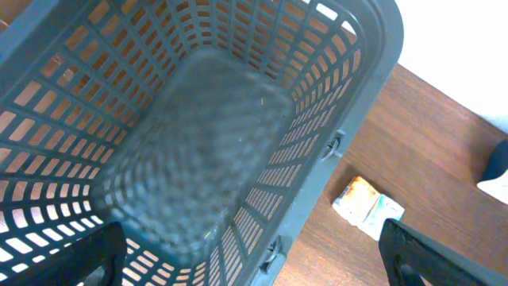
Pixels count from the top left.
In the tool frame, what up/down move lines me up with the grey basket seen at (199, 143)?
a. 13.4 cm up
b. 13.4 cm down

b. 13.4 cm down

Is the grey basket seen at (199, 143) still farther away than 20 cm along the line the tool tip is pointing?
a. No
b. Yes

b. Yes

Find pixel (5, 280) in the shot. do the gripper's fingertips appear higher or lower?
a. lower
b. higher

b. higher

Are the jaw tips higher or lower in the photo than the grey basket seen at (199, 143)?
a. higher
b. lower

b. lower

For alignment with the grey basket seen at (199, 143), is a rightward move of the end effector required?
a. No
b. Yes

a. No

